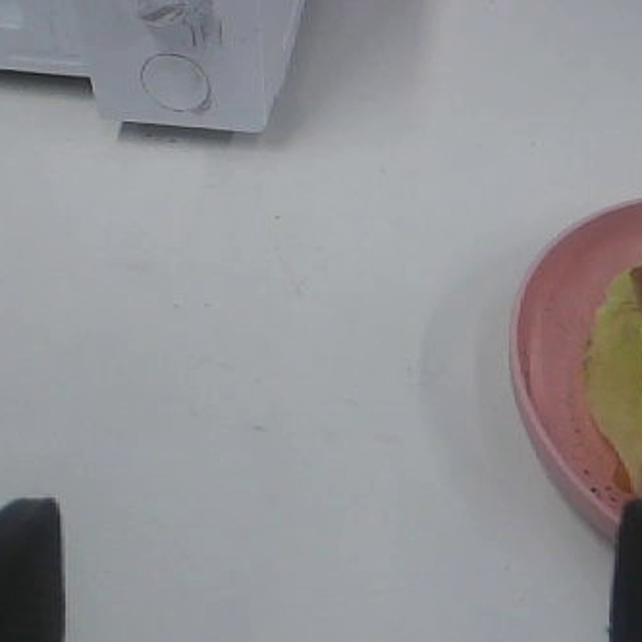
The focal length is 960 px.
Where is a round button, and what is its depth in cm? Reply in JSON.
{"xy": [174, 80], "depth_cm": 50.1}
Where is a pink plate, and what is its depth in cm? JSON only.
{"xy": [563, 288], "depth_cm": 45.3}
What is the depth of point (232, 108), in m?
0.513
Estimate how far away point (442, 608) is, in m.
0.372
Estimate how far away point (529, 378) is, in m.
0.424
